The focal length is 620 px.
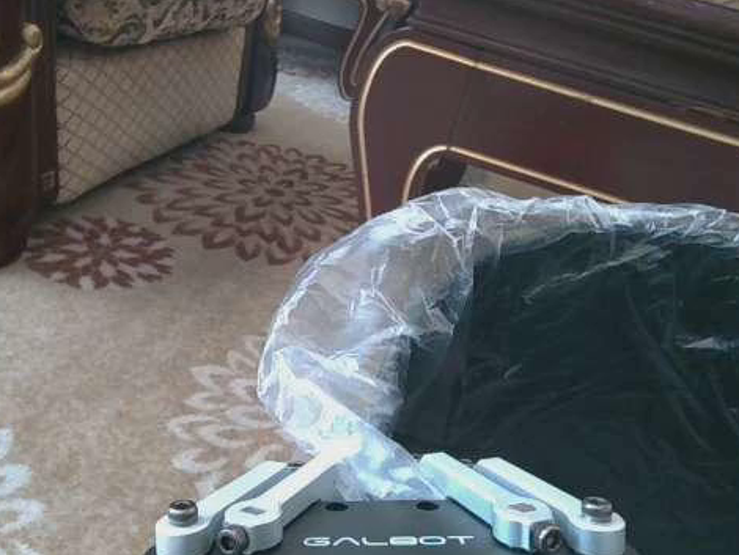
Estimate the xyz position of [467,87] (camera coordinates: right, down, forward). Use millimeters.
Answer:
(102, -200, 668)

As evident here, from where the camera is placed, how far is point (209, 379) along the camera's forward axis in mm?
736

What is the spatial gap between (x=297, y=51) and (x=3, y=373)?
207.3 cm

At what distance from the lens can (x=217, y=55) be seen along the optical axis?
123.5 centimetres

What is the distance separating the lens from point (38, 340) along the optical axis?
71.8cm

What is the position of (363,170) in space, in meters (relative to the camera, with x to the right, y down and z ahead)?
(-0.008, -0.126, 0.743)

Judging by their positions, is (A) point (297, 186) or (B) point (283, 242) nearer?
(B) point (283, 242)

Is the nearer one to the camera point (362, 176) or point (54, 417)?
point (54, 417)

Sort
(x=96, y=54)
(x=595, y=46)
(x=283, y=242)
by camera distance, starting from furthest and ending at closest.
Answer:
1. (x=283, y=242)
2. (x=96, y=54)
3. (x=595, y=46)

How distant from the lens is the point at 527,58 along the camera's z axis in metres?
0.641

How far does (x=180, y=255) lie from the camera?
96.1 cm

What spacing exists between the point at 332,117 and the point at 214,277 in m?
1.011

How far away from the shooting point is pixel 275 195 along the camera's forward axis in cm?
124.7

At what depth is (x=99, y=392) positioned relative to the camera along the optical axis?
0.671 m

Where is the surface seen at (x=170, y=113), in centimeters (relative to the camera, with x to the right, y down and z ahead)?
(-36.9, -30.2, 113.9)

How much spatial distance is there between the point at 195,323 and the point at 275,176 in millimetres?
581

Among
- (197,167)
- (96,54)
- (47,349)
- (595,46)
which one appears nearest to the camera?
(595,46)

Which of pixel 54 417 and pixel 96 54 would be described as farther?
pixel 96 54

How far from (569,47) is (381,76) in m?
0.193

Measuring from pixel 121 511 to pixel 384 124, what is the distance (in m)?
0.486

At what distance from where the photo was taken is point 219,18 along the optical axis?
42.33 inches

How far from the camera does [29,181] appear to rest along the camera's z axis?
804mm

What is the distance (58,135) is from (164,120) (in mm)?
289
